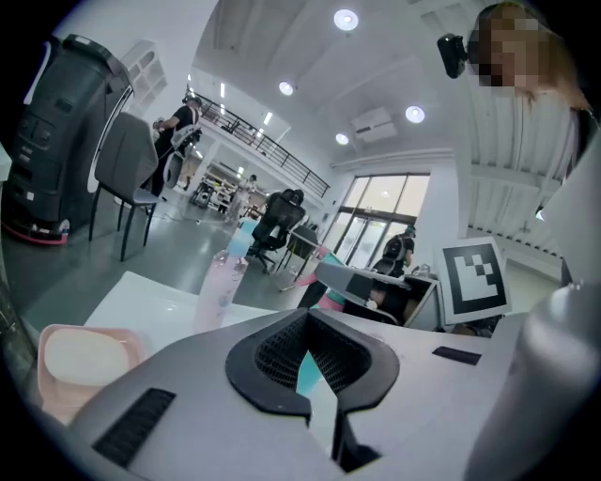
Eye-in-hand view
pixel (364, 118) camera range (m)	3.7
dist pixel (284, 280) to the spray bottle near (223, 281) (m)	1.9
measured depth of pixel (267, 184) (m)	6.2
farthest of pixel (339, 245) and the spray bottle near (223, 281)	pixel (339, 245)
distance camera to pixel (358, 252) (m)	4.7
